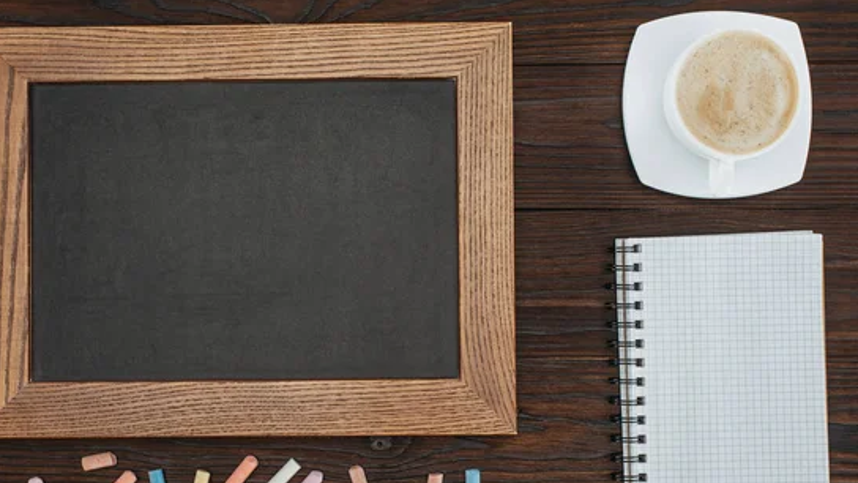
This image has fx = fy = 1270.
<question>Not the length, the width: how wide is the white coffee cup? Answer in a sentence.</question>
<answer>From the image, the width of the white coffee cup is estimated at 86 mm.</answer>
<question>How much is the width of the white square saucer? Answer in a sentence.</question>
<answer>To fit around the white square saucer, the fingers should spread 145 mm.</answer>
<question>how far is the spiral notebook near (721, 368) from the white coffee cup near (704, 150) in real life
Answer in a sentence.</question>
<answer>The distance of the white coffee cup near (704, 150) from the spiral notebook near (721, 368) is about 153 mm.</answer>
<question>Tell me how far into the scene the wooden picture frame sits, measured from the camera. Answer in a sentence.</question>
<answer>In this image, the depth of the wooden picture frame is roughly 869 mm.</answer>
<question>Find the depth of the spiral notebook. Answer in a sentence.</question>
<answer>The spiral notebook has a depth from the camera of 881 mm.</answer>
